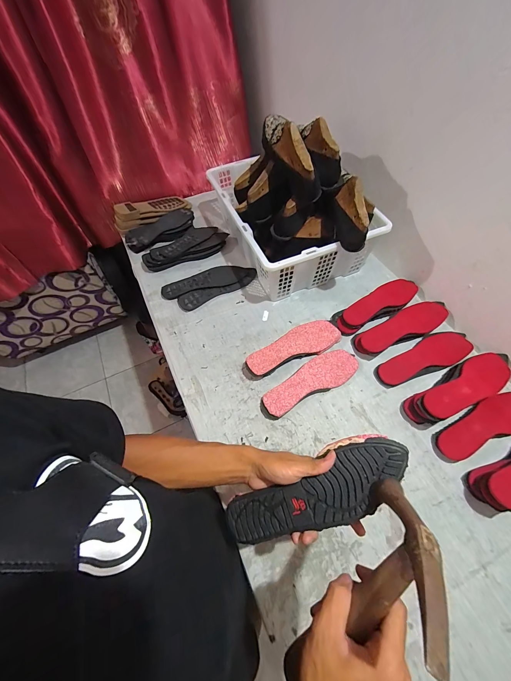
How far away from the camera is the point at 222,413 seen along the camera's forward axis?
1.991 feet

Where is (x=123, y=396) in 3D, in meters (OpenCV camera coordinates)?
(-0.671, 0.283, 1.395)

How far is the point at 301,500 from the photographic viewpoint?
0.353 metres

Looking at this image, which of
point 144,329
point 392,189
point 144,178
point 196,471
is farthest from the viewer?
point 144,329

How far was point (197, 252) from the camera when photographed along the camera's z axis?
2.798ft

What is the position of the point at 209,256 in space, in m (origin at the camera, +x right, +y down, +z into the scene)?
(-0.144, -0.267, 0.865)

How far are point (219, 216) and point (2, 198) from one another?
37.20 inches

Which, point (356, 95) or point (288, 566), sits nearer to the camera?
point (288, 566)

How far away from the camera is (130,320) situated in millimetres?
1625

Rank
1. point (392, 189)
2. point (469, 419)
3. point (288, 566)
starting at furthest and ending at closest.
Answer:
point (392, 189) → point (469, 419) → point (288, 566)

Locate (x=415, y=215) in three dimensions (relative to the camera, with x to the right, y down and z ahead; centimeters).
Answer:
(38.8, -30.3, 66.4)

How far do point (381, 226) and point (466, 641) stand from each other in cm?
77.7

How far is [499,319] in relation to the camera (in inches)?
23.12

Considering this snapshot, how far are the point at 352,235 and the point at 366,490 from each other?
50.8cm

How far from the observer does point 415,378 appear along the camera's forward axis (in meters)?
0.629

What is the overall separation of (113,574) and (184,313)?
0.623 meters

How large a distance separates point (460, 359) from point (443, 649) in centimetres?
61.1

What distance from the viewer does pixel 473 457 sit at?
545 mm

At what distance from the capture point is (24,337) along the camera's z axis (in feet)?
4.186

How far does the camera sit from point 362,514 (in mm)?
329

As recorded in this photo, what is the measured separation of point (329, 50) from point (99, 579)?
1.521 metres

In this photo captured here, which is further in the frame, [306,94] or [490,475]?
[306,94]

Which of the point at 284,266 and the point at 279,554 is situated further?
the point at 284,266
